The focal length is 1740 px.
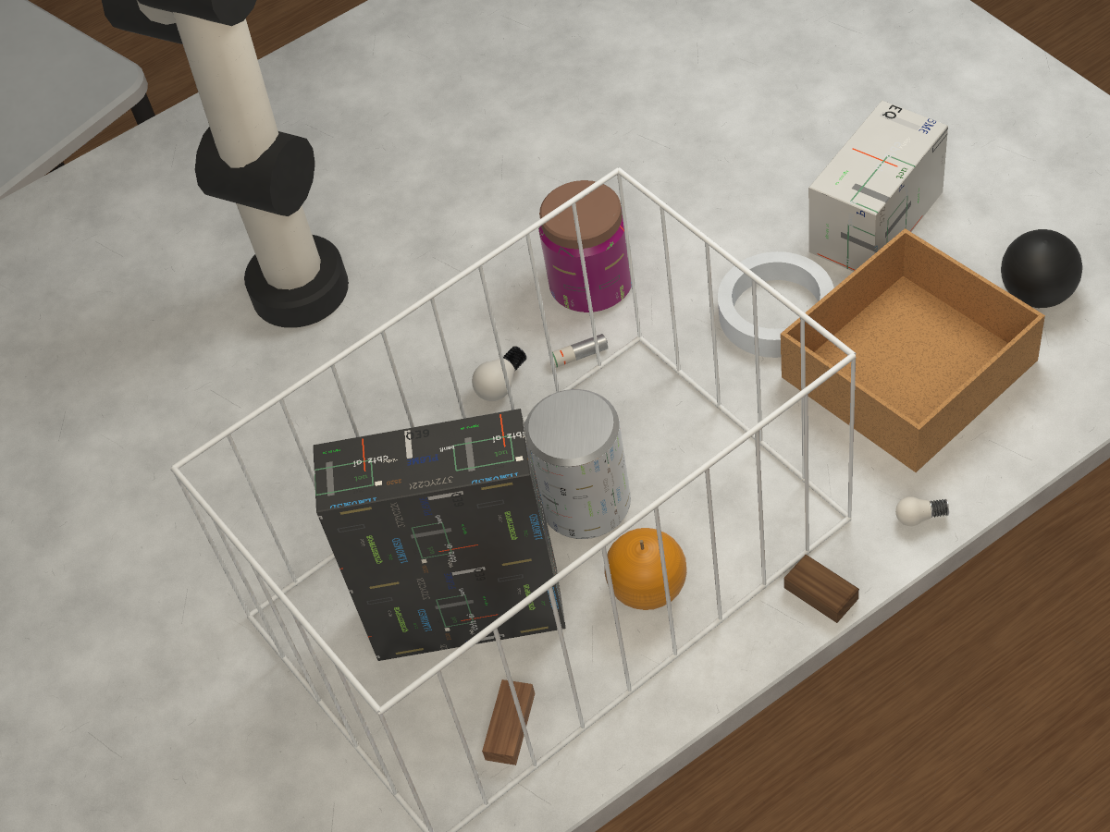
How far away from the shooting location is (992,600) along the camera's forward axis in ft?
7.413

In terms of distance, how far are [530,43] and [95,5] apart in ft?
5.663

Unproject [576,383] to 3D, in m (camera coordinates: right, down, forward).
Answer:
(0.019, -0.028, 1.494)

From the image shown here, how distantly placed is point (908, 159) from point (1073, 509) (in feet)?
3.220

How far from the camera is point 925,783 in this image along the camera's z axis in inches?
83.47

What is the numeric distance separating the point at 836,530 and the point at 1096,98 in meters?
0.545

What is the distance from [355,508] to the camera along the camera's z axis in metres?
1.193

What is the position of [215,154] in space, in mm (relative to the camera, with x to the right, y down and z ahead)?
(-283, -218, 1448)

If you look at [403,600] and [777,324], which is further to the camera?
[777,324]

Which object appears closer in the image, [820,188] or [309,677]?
[309,677]

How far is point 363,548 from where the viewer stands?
123.2 centimetres

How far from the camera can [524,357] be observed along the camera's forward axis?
59.03 inches

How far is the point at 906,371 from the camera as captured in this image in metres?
1.461

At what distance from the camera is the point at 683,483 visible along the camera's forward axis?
1.167 meters

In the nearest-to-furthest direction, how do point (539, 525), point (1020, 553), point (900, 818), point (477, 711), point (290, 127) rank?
point (539, 525)
point (477, 711)
point (290, 127)
point (900, 818)
point (1020, 553)

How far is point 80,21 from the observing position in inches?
126.39

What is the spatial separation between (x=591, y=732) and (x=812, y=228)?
1.653ft
